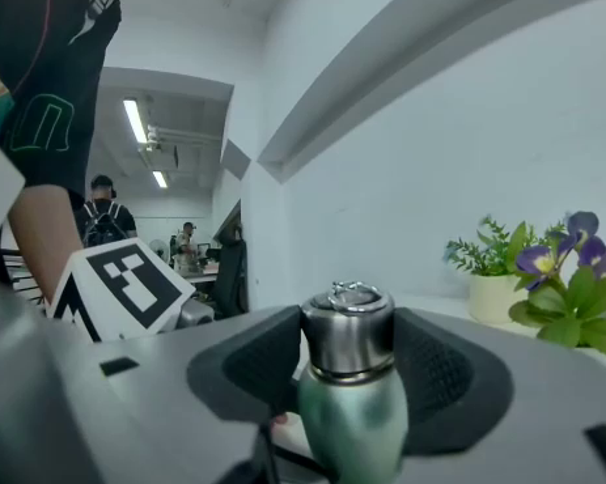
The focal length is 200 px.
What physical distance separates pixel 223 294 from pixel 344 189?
1348 mm

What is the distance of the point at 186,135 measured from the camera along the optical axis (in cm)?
312.7

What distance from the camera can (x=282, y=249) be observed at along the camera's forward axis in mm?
1259

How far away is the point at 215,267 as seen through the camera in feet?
7.891

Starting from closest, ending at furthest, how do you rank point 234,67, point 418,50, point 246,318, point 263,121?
point 246,318 < point 418,50 < point 263,121 < point 234,67

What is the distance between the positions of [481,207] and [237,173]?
5.143 ft

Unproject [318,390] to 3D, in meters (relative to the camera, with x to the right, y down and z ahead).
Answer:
(0.006, 0.087, 0.105)

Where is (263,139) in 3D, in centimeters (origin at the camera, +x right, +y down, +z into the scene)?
(-25.2, -60.1, 109.3)

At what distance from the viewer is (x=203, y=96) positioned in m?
1.362

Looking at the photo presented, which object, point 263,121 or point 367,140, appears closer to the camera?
point 367,140

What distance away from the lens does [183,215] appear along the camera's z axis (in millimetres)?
5038

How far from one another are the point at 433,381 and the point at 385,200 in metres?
0.554

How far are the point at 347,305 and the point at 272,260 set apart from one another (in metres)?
1.167

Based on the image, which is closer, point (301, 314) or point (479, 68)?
point (301, 314)

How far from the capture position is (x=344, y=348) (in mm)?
93

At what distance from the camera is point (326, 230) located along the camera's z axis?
0.848 m

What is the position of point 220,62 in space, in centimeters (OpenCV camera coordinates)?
(-74.5, -139.6, 120.3)

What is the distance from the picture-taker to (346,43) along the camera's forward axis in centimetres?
39.8

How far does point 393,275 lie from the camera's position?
1.799ft

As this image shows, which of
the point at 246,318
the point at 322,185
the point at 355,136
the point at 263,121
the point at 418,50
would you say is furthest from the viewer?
the point at 263,121

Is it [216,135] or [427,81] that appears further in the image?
[216,135]

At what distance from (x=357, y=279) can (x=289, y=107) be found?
2.499ft
